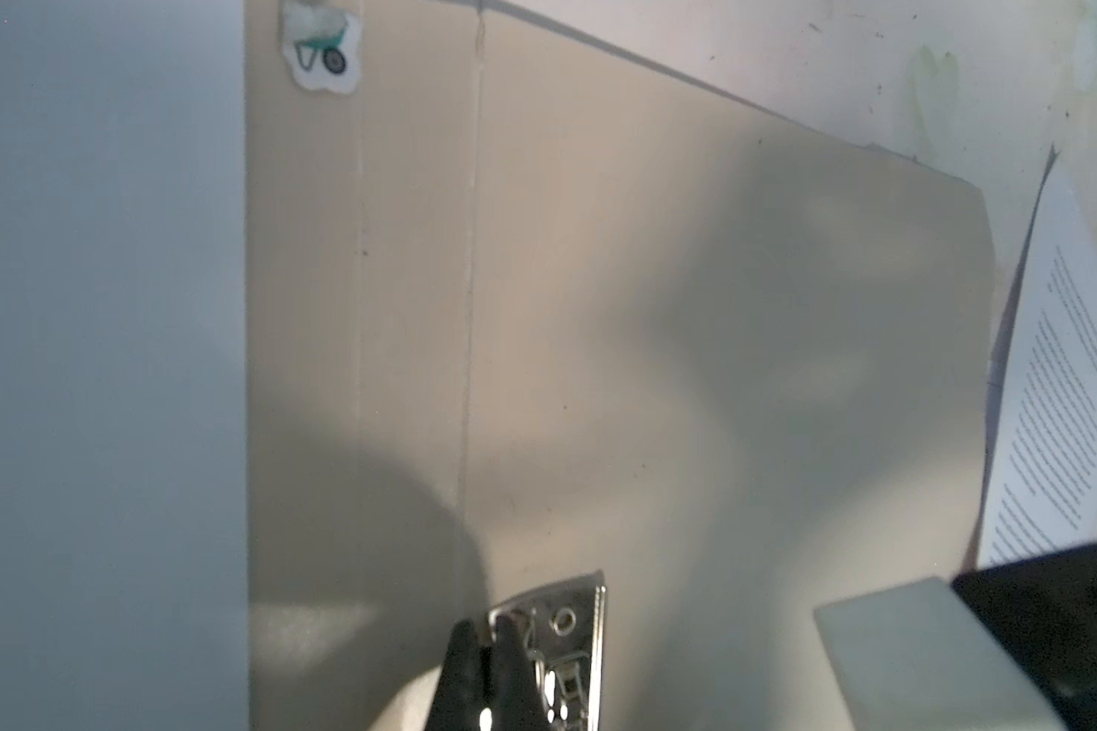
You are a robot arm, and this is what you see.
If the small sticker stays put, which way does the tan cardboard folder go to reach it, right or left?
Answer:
Left.
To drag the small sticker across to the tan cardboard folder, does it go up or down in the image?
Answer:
Down.
